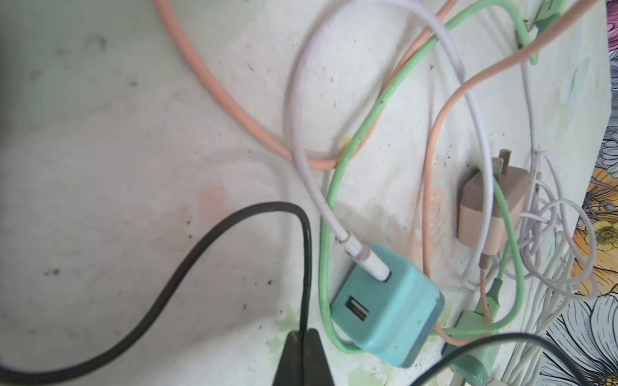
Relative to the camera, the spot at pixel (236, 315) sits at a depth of 10 cm.
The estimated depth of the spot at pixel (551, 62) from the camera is 26 cm.
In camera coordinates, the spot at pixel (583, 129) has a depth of 41 cm.
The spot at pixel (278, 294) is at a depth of 11 cm.
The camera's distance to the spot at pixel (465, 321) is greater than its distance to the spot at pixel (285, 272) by 12 cm.
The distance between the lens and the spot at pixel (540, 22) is 21 cm.
